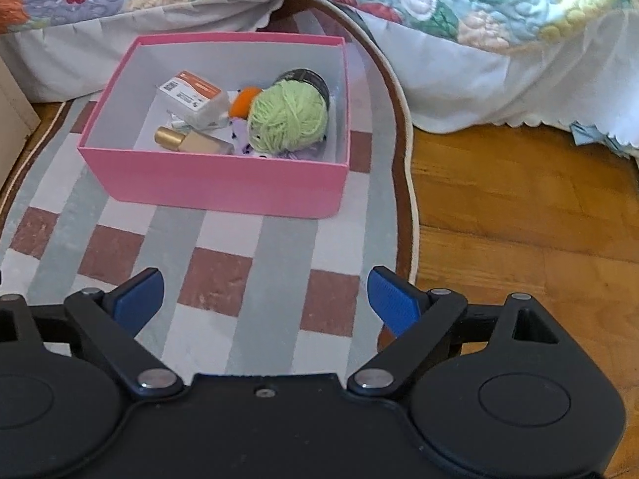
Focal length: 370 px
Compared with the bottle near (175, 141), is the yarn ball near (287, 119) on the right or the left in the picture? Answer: right
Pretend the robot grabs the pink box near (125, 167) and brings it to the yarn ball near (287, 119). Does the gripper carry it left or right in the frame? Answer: right
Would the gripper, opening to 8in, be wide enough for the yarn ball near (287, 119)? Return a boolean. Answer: true
